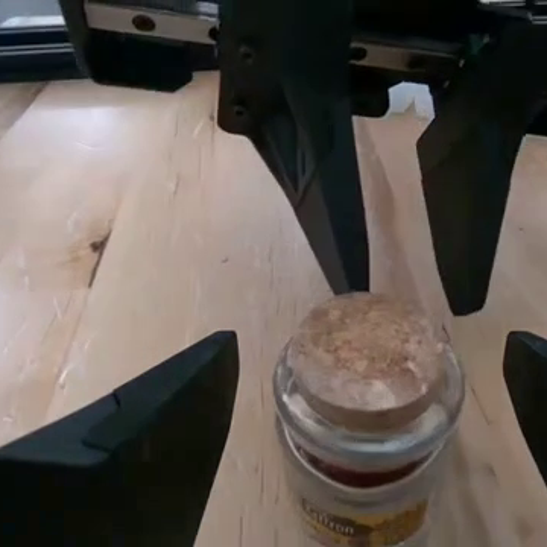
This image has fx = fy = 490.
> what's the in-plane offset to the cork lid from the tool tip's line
0.003 m left, 0.010 m up
